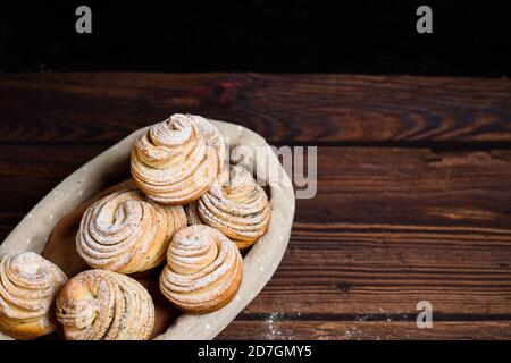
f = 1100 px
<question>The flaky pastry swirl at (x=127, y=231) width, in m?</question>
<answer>Roughly 0.068 metres.</answer>
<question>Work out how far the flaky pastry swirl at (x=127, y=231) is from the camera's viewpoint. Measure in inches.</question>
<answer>Roughly 35.5 inches.</answer>
